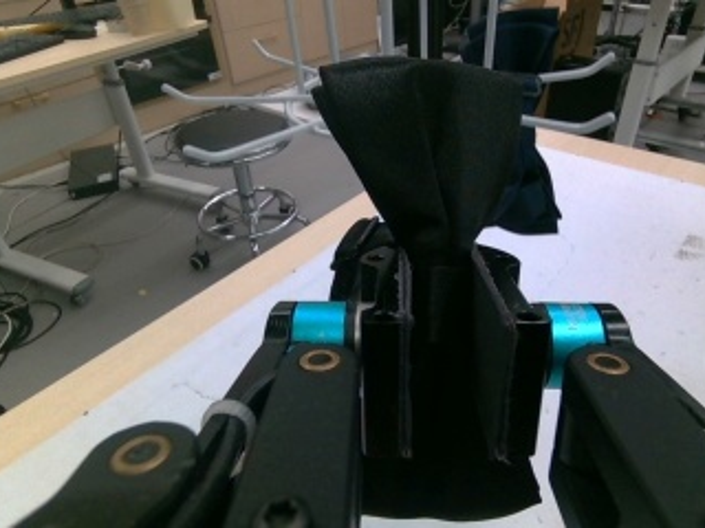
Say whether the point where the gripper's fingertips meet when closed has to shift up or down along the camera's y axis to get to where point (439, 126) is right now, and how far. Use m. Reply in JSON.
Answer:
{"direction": "up", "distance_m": 0.031}

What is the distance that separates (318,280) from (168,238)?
1.411m

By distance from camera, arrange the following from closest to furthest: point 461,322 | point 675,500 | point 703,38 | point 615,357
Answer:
1. point 675,500
2. point 615,357
3. point 461,322
4. point 703,38

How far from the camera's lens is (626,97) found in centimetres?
185.8

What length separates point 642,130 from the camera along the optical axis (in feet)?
6.495

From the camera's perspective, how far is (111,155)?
2.195 m

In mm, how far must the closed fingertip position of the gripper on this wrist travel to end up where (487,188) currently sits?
36

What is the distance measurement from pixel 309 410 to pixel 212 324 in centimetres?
39.6

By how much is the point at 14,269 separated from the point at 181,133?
0.696 m

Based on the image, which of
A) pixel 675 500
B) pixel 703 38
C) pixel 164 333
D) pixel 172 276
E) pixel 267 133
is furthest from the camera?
pixel 703 38

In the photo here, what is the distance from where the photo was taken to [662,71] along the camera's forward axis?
71.74 inches

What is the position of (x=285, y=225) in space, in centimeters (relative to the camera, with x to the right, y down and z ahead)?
(-23.1, -13.5, 169.8)

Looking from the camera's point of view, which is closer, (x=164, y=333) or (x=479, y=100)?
(x=479, y=100)

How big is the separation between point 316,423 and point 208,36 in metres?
2.913

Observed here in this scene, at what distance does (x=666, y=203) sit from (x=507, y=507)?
545 millimetres

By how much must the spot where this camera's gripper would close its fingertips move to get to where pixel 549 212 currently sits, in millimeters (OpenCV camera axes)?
(87, -35, 136)

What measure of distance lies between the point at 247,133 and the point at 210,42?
1.595 metres

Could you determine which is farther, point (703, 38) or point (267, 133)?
point (703, 38)

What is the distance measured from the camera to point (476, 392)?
0.287 ft

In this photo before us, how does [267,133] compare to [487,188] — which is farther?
[267,133]

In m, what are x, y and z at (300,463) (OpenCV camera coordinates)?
(-0.005, 0.021, 0.051)

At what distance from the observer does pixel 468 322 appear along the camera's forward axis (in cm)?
9.0

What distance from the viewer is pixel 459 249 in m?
0.085

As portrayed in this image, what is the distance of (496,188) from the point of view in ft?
0.282

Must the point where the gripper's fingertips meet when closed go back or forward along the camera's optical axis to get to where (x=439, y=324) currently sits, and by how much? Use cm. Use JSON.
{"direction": "back", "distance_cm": 2.3}

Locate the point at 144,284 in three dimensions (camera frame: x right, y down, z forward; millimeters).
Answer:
(-635, 64, 1520)

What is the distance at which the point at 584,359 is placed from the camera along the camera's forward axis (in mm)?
68
